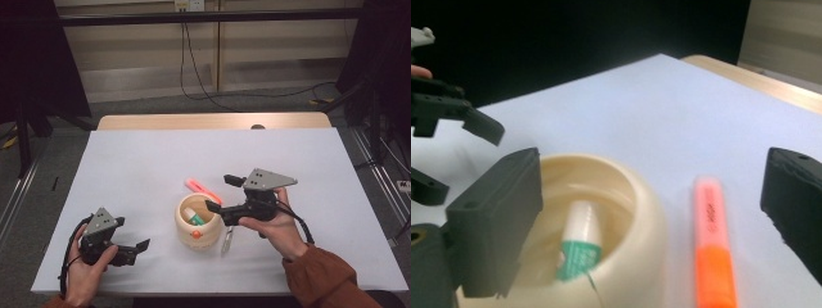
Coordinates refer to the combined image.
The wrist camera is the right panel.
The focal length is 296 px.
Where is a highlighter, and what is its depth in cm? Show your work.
Location: (712, 247)
Edge pixels: (695, 243), (729, 243)
Apparent size = 729 − 695 = 34 px
Real size ≈ 2.4 cm
Distance from the camera = focal length × real size / apparent size = 296 × 2.4 / 34 = 20.9 cm
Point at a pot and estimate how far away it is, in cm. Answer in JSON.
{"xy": [624, 206], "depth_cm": 17.1}
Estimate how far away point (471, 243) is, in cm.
6.4
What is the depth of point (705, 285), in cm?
18.8
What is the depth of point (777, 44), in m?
1.50
